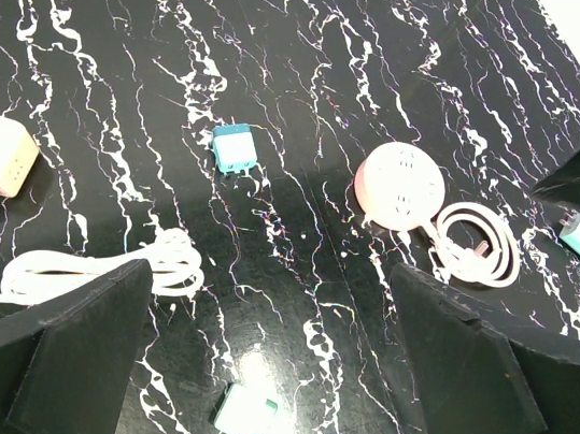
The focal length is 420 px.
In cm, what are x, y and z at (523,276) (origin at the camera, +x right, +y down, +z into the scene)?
(28.2, 7.2, 51.2)

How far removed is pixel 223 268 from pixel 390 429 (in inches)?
9.07

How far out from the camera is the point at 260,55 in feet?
1.736

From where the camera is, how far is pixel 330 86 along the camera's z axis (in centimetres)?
53.8

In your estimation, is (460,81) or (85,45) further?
(460,81)

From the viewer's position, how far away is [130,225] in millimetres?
418

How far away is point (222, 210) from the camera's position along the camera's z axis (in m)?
0.447

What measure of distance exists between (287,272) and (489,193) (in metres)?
0.288

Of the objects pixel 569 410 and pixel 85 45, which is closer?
pixel 569 410

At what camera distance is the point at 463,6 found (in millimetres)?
653

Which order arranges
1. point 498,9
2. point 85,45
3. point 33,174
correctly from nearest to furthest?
point 33,174
point 85,45
point 498,9

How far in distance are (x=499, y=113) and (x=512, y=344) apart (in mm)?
596

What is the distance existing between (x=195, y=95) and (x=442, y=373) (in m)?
0.446

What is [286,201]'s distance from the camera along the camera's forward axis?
46.9 cm

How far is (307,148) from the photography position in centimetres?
49.9

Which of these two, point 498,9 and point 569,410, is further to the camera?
point 498,9

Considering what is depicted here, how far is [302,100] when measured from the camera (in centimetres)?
52.1

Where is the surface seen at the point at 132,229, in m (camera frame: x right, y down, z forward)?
(-0.158, 0.013, 0.417)

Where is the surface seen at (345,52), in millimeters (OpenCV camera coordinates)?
(74, -221, 564)

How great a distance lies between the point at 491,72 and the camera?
2.031ft

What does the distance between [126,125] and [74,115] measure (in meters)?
0.054

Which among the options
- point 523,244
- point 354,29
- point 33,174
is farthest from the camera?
point 354,29

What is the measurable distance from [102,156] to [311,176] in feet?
0.750
